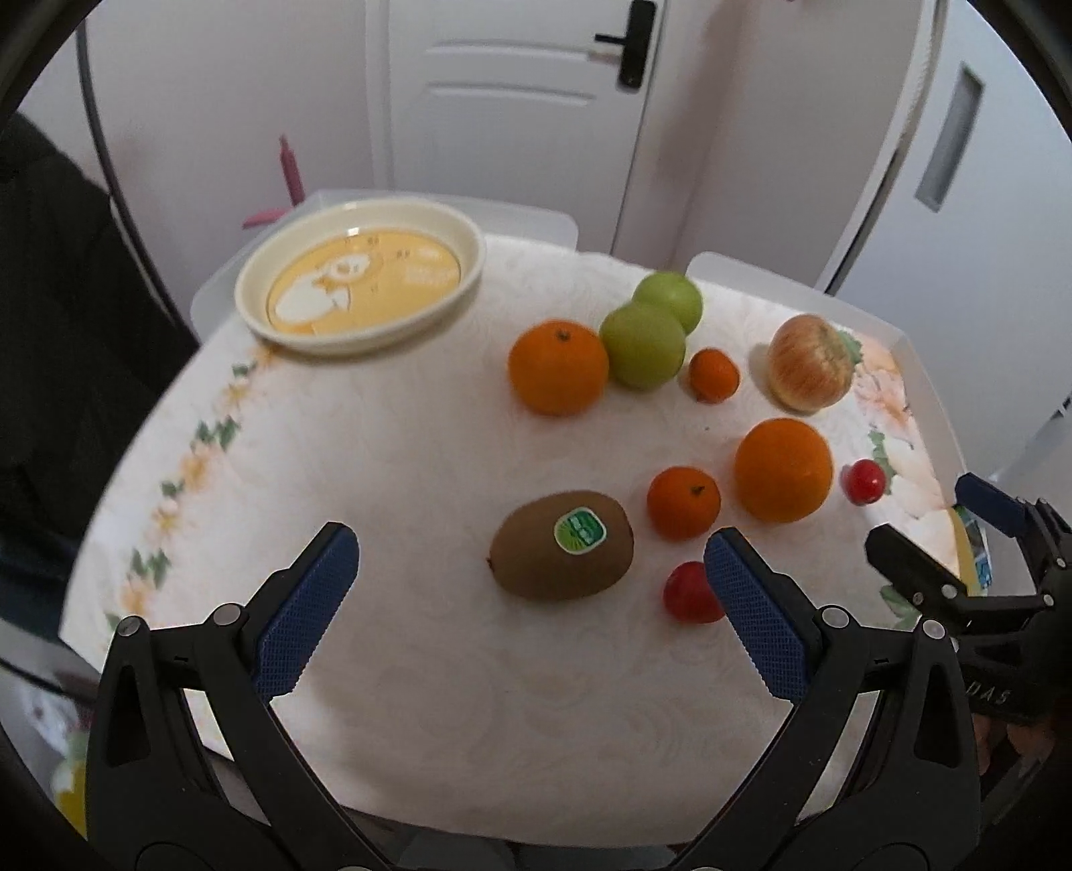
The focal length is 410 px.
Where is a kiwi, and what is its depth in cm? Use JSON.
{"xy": [563, 545], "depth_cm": 15.6}
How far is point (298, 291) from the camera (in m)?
0.281
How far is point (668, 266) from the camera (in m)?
1.214
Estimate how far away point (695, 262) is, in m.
0.326
